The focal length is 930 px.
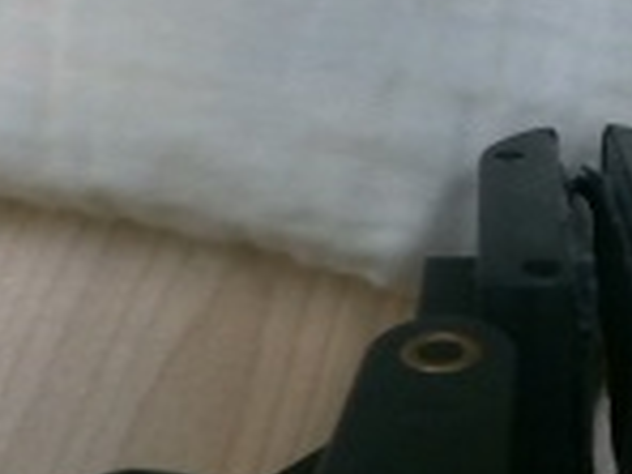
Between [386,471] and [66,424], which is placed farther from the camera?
[66,424]

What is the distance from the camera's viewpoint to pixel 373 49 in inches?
4.02

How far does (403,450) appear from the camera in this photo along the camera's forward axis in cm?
6.3

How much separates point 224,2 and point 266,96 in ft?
0.039

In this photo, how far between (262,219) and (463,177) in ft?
0.077

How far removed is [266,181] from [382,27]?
0.070 ft

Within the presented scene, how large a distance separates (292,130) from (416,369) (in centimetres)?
3.8

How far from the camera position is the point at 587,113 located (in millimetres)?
100

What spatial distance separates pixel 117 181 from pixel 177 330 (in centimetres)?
1.9

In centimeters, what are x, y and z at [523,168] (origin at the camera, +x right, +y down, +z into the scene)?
(2.1, -0.7, 9.2)

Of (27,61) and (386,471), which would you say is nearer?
(386,471)

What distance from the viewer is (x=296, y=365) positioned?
0.112m

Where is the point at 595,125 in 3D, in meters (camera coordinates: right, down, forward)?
(0.031, -0.012, 0.099)

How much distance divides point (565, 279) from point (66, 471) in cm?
6.4

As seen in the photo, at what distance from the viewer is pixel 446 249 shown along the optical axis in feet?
0.317

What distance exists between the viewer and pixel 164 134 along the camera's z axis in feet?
0.335

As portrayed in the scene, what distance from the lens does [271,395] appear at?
111 millimetres

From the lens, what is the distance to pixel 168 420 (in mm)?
111

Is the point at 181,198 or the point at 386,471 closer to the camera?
the point at 386,471

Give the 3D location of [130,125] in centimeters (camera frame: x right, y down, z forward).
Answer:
(-1.9, -1.2, 10.2)

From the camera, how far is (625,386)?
0.081m
